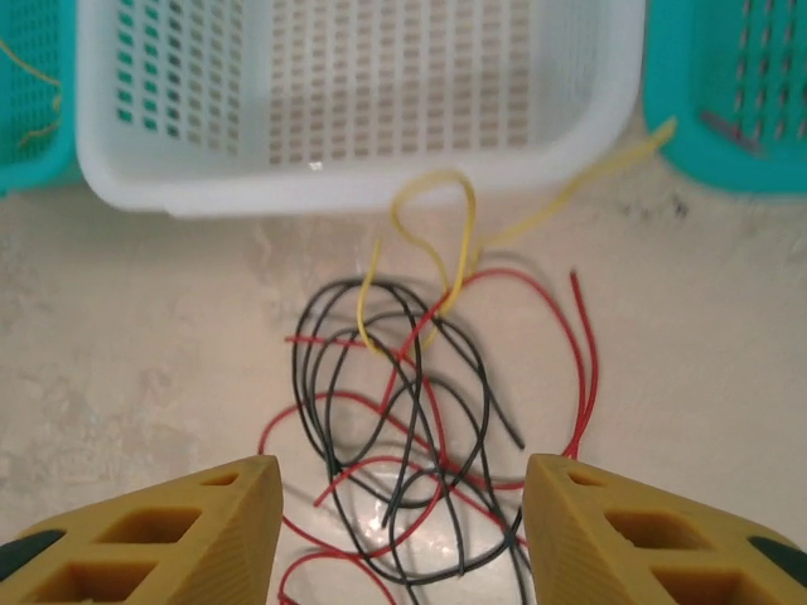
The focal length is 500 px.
Question: Is a small leftward camera yaw a good way to centre the white basket seen at [222, 106]? Format: JSON
Answer: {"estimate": "yes"}

Question: Suppose the image is cut down the middle and the two halves trade places. Would the part of the teal basket seen at [726, 59] then sit in the right-hand half? Format: JSON
Answer: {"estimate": "no"}

